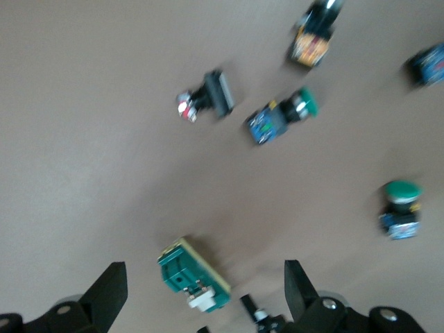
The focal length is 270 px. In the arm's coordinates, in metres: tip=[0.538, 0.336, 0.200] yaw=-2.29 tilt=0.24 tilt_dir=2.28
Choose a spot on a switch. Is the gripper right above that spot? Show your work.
Switch: at (194, 275)
Spot straight below the gripper: (218, 159)
Error right in the picture ≈ -0.034 m
Error up in the picture ≈ -0.152 m
Picture right, in the arm's axes = (cos(yaw), sin(yaw)) = (cos(-2.29), sin(-2.29)) = (-0.659, -0.752)
Picture up, in the arm's axes = (-sin(yaw), cos(yaw)) = (0.752, -0.659)
Move = error right * picture right + error up * picture up = -0.034 * (-0.659, -0.752) + (-0.152) * (0.752, -0.659) = (-0.092, 0.126) m
New position = tip + move = (0.538, 0.336) + (-0.092, 0.126) = (0.446, 0.462) m
Distance to move = sqrt((-0.092)^2 + 0.126^2) = 0.156 m
Lined up (within 0.02 m)? 0.156 >= 0.02, so no
